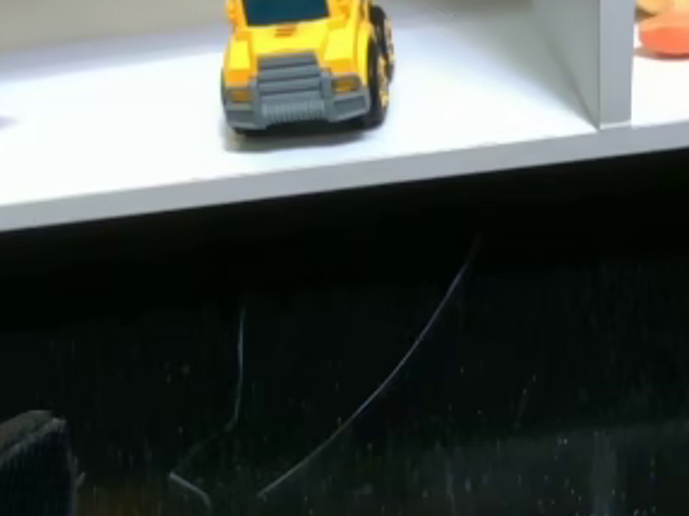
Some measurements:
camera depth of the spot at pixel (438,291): 371 mm
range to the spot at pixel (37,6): 463 mm
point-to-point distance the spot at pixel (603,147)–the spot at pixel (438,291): 115 mm
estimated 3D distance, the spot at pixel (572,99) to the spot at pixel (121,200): 182 mm
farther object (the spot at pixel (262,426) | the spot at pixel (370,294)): The spot at pixel (370,294)
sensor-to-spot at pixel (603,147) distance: 286 mm
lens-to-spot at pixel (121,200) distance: 307 mm
